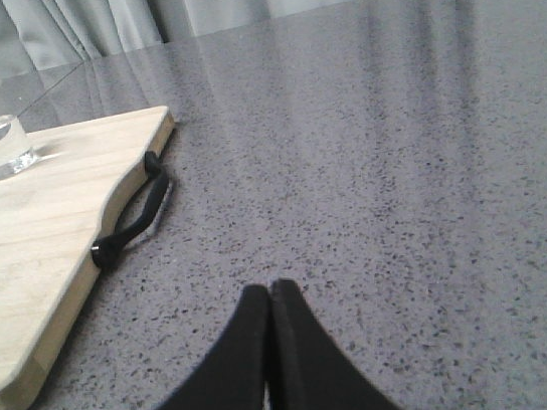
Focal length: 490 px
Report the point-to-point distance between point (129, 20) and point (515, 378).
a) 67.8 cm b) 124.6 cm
a
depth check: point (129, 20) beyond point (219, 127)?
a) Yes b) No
a
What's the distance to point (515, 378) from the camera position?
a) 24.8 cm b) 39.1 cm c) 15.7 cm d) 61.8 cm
c
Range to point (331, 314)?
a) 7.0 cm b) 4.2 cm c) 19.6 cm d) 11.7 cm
c
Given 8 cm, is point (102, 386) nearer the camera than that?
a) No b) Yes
a
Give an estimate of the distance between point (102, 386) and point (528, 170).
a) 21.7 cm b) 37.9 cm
a
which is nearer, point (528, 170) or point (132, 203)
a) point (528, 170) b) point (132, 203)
a
